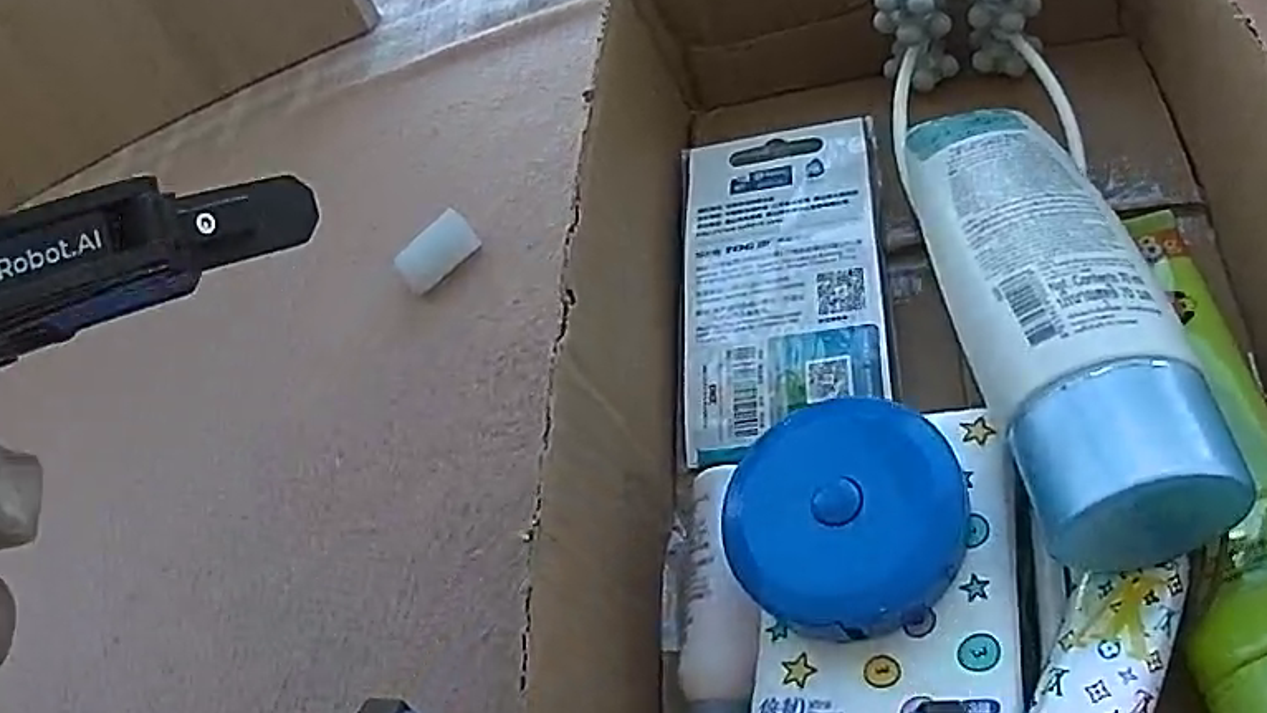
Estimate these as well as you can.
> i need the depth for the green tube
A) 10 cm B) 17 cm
B
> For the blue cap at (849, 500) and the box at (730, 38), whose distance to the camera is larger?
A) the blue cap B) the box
B
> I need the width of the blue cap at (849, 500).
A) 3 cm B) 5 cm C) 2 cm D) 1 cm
B
